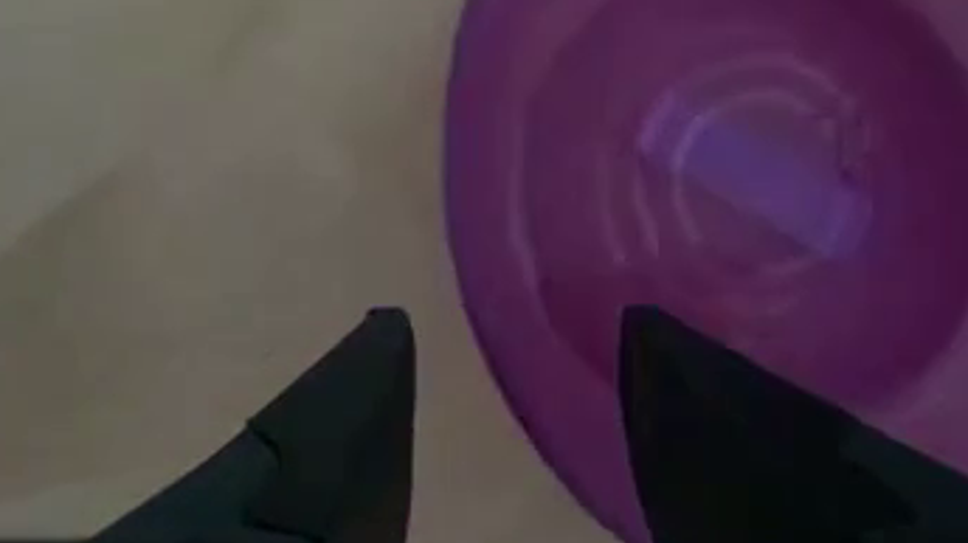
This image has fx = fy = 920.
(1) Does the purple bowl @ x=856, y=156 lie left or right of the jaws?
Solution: right
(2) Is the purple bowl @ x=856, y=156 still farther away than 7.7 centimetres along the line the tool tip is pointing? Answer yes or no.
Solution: no
